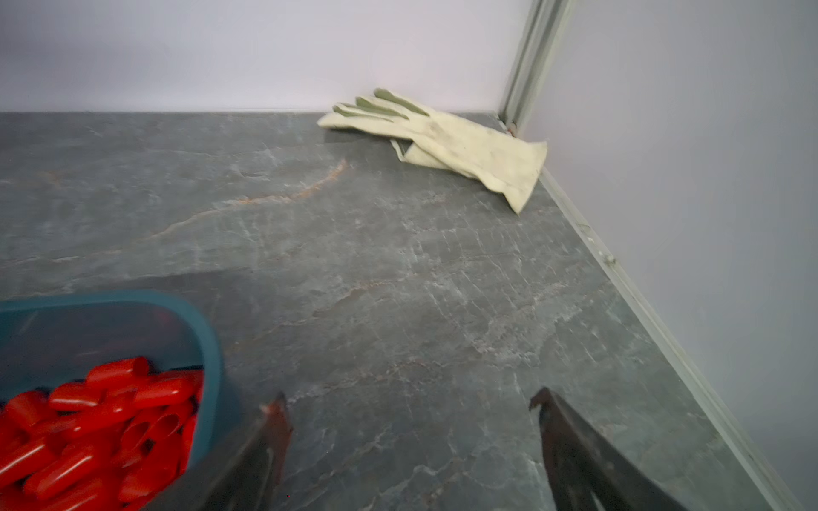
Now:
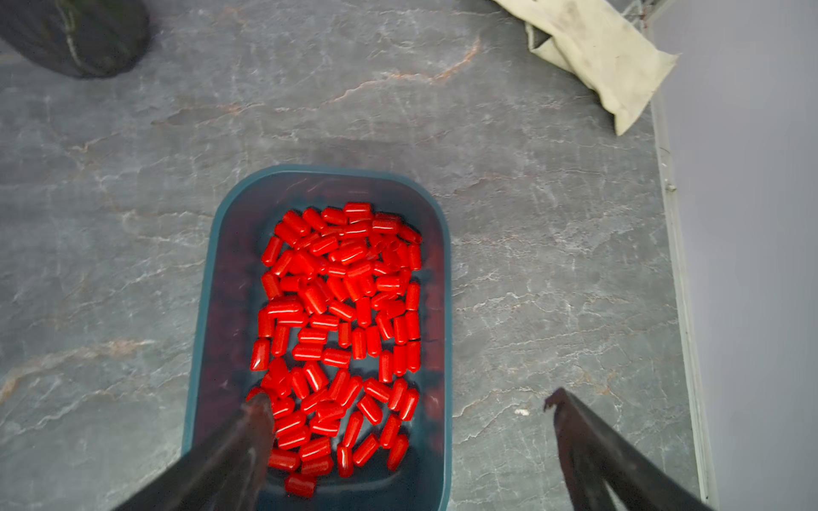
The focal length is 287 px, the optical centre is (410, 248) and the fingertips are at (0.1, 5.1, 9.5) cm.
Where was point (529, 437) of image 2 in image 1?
out of view
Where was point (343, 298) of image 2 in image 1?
out of view
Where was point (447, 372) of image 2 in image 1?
out of view
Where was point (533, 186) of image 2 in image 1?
[428, 285]
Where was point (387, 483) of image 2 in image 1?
out of view
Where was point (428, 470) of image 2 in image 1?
out of view
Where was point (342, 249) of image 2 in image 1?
[62, 458]
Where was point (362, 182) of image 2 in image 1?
[106, 318]
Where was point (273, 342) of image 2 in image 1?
out of view
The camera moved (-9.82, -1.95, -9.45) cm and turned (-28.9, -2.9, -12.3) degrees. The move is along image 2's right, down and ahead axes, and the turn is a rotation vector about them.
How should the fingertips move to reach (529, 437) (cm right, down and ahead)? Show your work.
Match in image 1: out of view, so can't triangulate
Depth by eye ~ 26.2 cm
Right of the camera ~ 10.8 cm
Down from the camera ~ 16.1 cm
Offset = (right, down, depth) - fingertips = (10.8, 16.1, 26.2) - (0.1, 5.1, 9.5) = (10.7, 11.0, 16.7) cm
Is that point where the fingertips would close? no
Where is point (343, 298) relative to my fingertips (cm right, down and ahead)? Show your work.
Match in image 1: out of view, so can't triangulate
Depth by eye ~ 24.5 cm
Right of the camera ~ -5.8 cm
Down from the camera ~ 3.9 cm
Offset = (right, down, depth) - fingertips = (-5.8, 3.9, 24.5) - (0.1, 5.1, 9.5) = (-5.9, -1.2, 15.0) cm
Is that point where the fingertips would close? no
